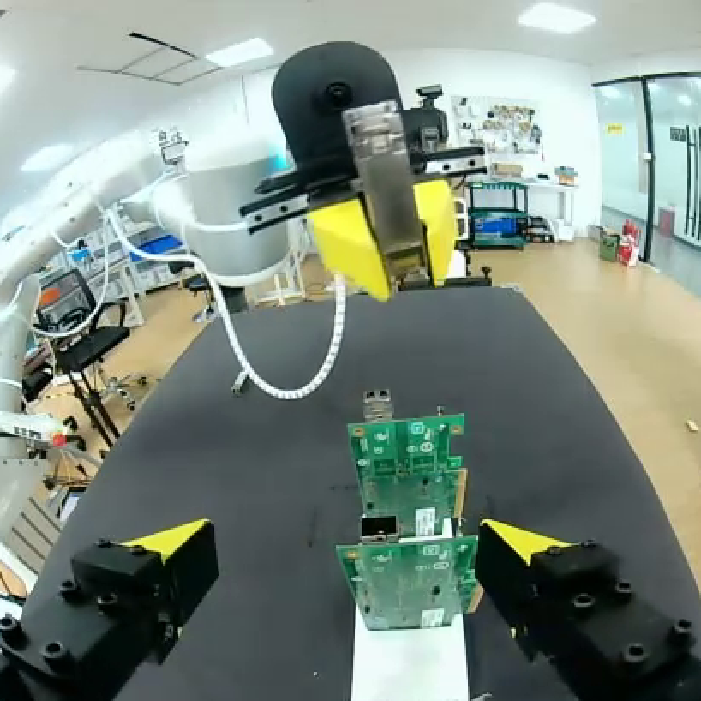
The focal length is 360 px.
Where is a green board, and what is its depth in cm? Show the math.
Position in the image: (410, 475)
Edges: (358, 482), (464, 472)
Span in the image = sqrt((464 - 358)^2 + (482 - 472)^2) = 106 px
Real span ≈ 6.6 cm
Distance from the camera = focal length * real span / span in the image = 360 * 6.6 / 106 = 22.4 cm
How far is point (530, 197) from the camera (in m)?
3.259
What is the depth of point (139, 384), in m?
2.182
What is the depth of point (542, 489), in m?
0.307
